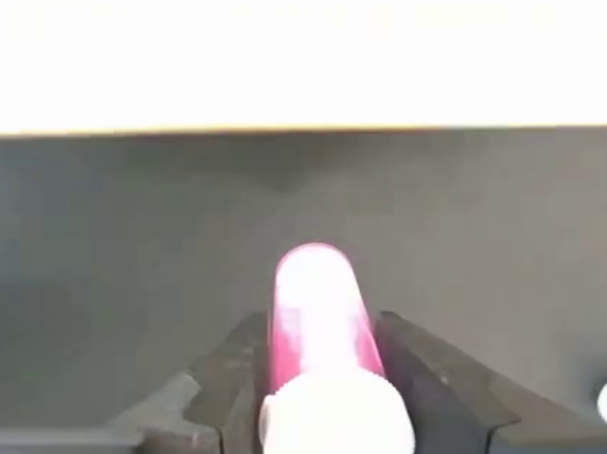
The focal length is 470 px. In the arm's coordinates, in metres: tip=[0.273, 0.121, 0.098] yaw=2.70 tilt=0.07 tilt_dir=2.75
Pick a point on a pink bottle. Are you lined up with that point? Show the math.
Pink bottle: at (318, 325)
Spot straight below the gripper: (324, 330)
Offset right in the image ≈ -0.003 m
Offset up in the image ≈ 0.007 m
Image right, in the arm's axes = (cos(yaw), sin(yaw)) = (cos(2.70), sin(2.70)) = (-0.904, 0.427)
Image up, in the arm's axes = (-sin(yaw), cos(yaw)) = (-0.427, -0.904)
Move = offset right × image right + offset up × image up = -0.003 × (-0.904, 0.427) + 0.007 × (-0.427, -0.904) = (0.000, -0.008) m
Target = tip + move = (0.273, 0.121) + (0.000, -0.008) = (0.273, 0.113) m
Distance to move = √(0.000² + (-0.008)²) = 0.008 m
Lined up (within 0.02 m)? 0.008 < 0.02, so yes
